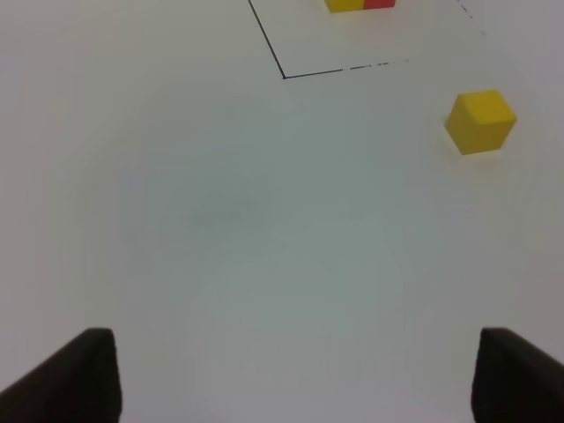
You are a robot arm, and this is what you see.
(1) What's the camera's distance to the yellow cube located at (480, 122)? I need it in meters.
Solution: 0.416m.
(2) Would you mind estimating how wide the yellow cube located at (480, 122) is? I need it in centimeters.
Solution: 5.6cm.
